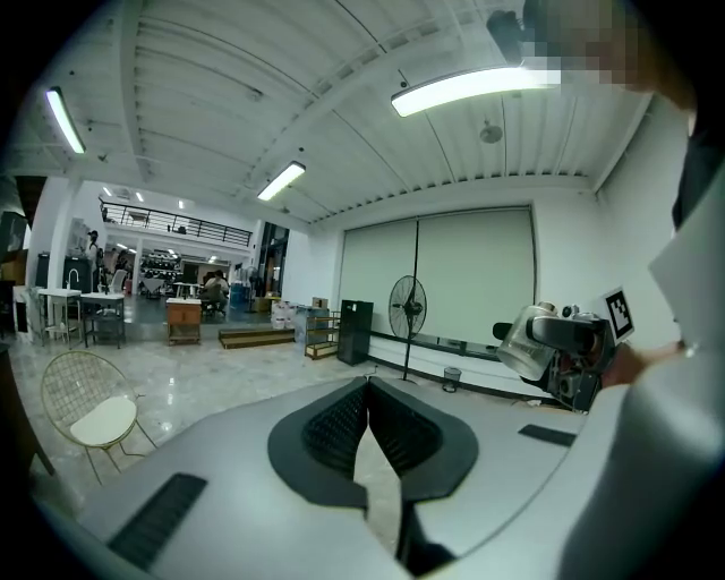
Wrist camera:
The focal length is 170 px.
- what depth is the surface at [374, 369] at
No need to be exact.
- 9 feet.
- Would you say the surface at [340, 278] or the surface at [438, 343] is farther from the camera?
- The surface at [340, 278].
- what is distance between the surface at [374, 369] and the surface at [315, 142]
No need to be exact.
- 11 feet.
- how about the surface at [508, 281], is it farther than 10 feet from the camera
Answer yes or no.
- No.
